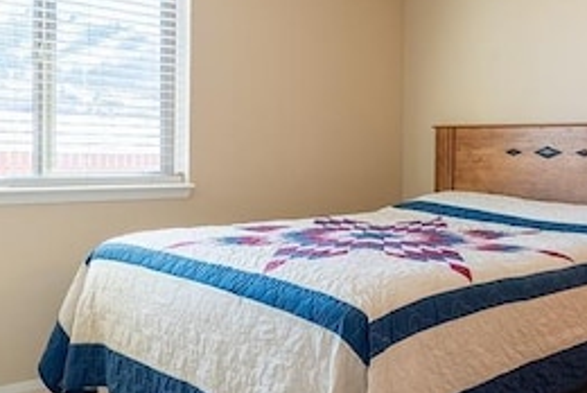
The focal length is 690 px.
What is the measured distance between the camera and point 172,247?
256 cm

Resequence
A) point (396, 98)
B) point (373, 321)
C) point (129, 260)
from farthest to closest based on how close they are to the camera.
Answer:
point (396, 98) > point (129, 260) > point (373, 321)

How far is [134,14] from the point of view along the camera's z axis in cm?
348

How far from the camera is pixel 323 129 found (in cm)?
413

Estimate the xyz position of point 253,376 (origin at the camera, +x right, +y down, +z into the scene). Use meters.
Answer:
(-0.09, 0.49, 1.97)

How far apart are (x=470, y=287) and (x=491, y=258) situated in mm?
310

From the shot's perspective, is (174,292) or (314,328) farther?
(174,292)

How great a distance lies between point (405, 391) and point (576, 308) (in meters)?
0.88

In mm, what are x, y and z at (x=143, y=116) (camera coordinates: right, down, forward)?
(-699, -400, 3548)

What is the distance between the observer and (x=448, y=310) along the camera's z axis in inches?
73.9

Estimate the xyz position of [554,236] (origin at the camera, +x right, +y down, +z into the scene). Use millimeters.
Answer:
(1095, 167, 2735)

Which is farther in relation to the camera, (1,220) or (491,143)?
(491,143)

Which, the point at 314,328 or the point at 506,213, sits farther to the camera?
the point at 506,213

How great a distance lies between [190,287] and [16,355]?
1.33 m

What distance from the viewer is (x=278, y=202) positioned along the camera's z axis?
3975 millimetres

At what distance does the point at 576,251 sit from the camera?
7.96 ft

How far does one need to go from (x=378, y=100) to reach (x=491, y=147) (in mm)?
899

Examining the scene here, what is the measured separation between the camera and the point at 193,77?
3.60 m

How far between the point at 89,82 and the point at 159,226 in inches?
29.8

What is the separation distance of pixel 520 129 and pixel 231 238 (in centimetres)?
181

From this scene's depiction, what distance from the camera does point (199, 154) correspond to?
12.0 ft

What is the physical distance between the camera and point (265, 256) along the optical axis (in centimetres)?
229

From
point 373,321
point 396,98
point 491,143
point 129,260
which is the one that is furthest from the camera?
point 396,98
